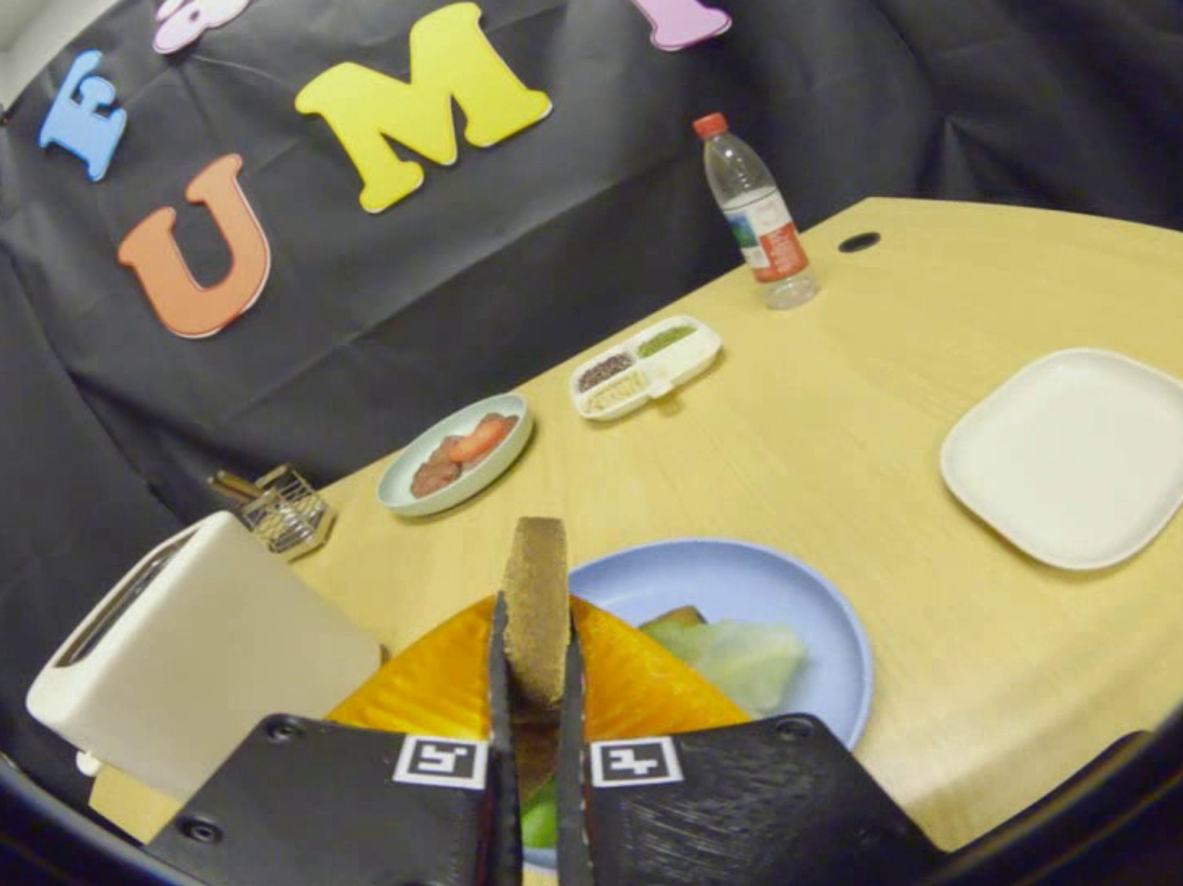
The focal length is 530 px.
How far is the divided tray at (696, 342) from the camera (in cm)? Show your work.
True size ~ 17.9 cm
Edges: (574, 405), (715, 332)
Size in the image = sqrt((715 - 574)**2 + (405 - 332)**2) = 159 px
Distance from the camera = focal length * true size / size in the image = 530 * 17.9 / 159 = 59.7 cm
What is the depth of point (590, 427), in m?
0.544
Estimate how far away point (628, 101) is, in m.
0.738
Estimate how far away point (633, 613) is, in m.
0.247
